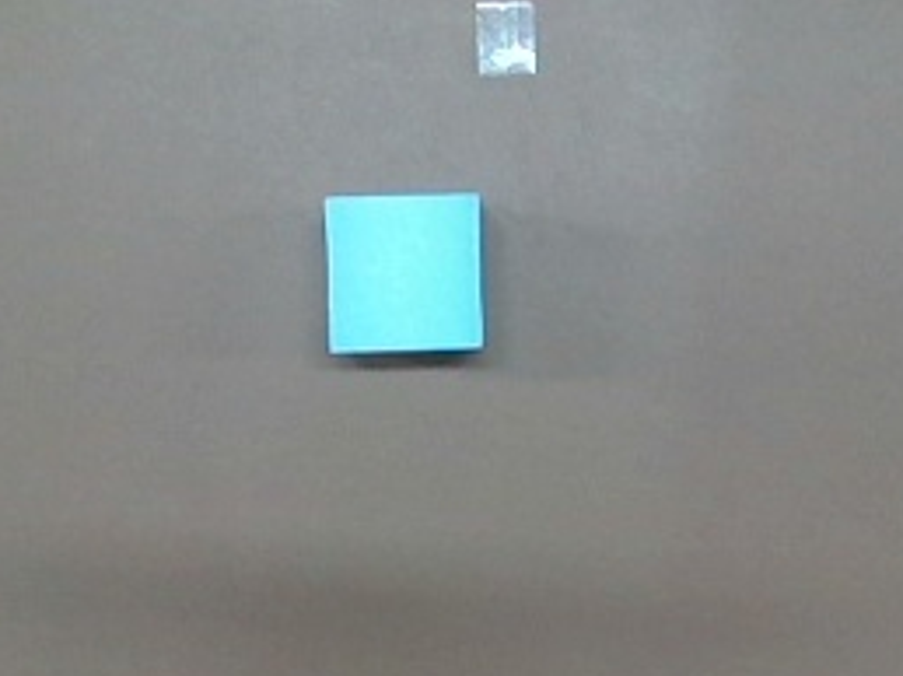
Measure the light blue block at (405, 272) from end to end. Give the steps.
Real span ~ 6.5 cm
Edges: (402, 194), (408, 351)
Span in the image = sqrt((408 - 402)**2 + (351 - 194)**2) = 157 px
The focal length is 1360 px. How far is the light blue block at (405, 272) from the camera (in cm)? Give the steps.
Depth = focal length * real span / span in the image = 1360 * 6.5 / 157 = 56.3 cm
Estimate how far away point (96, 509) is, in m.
0.599
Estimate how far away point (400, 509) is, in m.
0.599
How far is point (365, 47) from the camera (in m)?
0.566
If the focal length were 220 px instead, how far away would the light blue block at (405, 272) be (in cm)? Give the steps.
Depth = focal length * real span / span in the image = 220 * 6.5 / 157 = 9.1 cm
